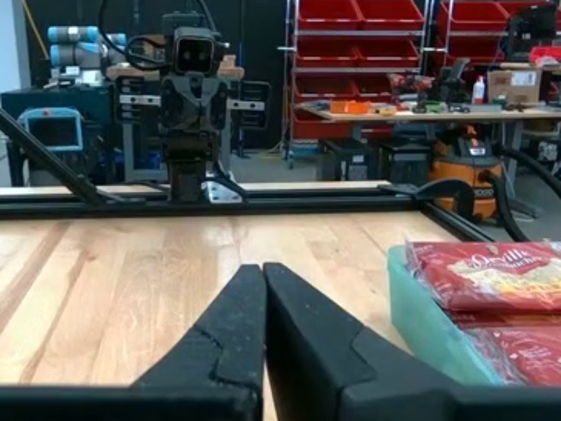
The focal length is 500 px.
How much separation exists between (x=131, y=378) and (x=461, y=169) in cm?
312.9

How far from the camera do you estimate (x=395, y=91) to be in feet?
11.468

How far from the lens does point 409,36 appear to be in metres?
4.522

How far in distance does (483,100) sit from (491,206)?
839 millimetres

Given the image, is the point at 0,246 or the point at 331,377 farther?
the point at 0,246

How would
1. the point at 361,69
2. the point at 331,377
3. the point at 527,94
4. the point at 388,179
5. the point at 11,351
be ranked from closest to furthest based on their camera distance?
the point at 331,377 → the point at 11,351 → the point at 388,179 → the point at 527,94 → the point at 361,69

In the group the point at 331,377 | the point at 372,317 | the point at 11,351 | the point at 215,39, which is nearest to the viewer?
the point at 331,377

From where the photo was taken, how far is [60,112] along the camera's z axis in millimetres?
2546

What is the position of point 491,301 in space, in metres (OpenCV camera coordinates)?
(0.156, 0.069, 0.400)

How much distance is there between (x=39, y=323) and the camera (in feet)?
1.448

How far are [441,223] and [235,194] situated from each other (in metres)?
0.306

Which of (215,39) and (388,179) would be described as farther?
(388,179)

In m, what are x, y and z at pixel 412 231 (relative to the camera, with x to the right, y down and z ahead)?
(0.179, 0.028, 0.722)

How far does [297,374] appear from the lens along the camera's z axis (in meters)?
0.078

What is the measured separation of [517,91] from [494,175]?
818 millimetres

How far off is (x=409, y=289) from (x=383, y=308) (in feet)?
0.265

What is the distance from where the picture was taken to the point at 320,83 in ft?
14.980

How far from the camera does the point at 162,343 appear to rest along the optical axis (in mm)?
427

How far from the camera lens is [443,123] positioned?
3.382 metres

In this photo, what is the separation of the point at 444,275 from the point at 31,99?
269.5cm

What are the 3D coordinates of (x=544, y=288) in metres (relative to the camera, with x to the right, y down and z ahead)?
(0.205, 0.061, 0.423)

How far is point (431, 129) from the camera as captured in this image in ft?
10.945

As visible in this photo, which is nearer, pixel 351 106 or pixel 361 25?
pixel 351 106
